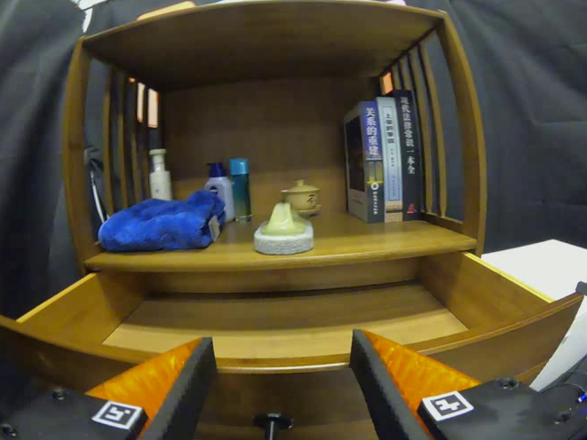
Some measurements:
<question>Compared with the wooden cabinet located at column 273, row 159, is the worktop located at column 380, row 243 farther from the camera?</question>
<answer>no</answer>
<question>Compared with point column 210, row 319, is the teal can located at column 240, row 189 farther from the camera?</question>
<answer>yes</answer>
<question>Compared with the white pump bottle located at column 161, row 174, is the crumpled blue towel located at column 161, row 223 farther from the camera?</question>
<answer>no</answer>
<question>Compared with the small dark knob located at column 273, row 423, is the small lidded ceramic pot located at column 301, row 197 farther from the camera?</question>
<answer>yes</answer>
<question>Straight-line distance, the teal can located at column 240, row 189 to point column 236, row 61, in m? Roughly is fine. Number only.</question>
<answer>0.32</answer>
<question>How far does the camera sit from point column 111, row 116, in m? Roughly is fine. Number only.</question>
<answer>0.41</answer>
